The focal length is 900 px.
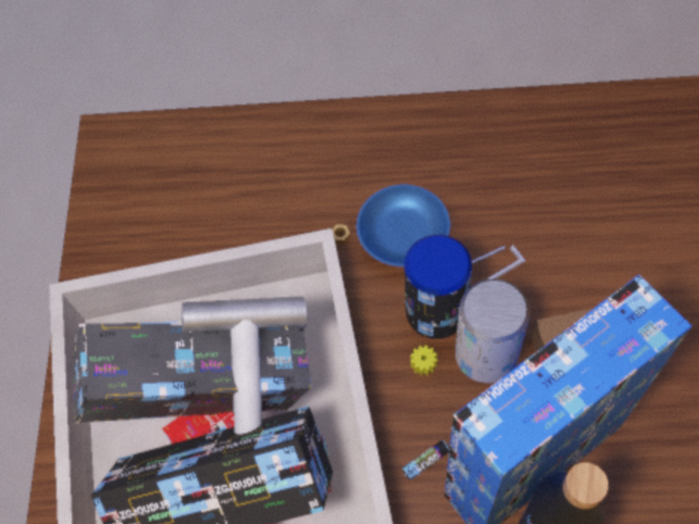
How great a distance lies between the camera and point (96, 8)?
2.175 metres

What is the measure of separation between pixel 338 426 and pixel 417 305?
151mm

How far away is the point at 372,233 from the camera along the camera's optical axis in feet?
3.341

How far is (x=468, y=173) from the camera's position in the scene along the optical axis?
3.453 ft

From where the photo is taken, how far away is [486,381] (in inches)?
36.53

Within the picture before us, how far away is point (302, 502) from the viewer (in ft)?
2.501

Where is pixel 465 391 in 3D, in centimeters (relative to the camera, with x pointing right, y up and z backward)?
(12.1, -13.5, -93.4)

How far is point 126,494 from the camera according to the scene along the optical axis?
2.548ft

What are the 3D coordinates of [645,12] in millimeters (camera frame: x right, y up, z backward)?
(684, 575, -2054)

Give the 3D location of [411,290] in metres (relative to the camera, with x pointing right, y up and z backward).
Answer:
(0.061, -0.028, -0.879)

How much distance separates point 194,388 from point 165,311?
0.224 m

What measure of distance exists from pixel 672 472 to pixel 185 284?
0.535 m

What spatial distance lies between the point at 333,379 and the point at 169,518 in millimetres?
239

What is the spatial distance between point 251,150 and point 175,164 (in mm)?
94

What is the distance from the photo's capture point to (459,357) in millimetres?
923

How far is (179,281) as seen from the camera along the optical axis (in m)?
0.960

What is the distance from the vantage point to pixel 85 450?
911mm
